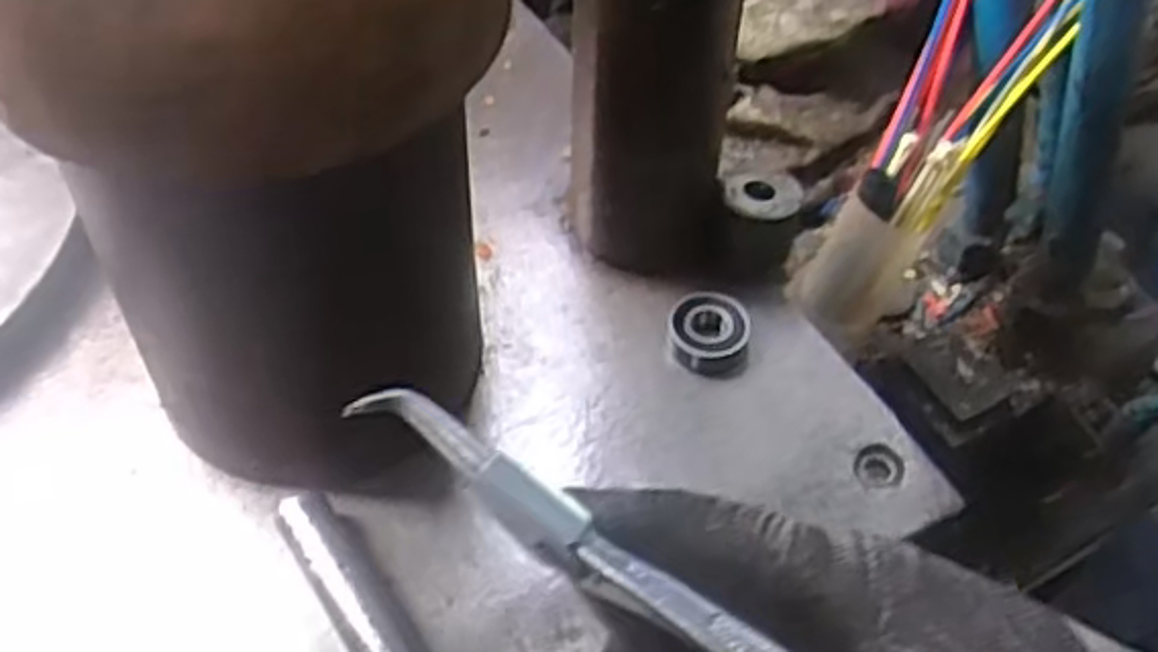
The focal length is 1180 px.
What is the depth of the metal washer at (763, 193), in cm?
51.9
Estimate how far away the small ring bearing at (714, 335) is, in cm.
50.0
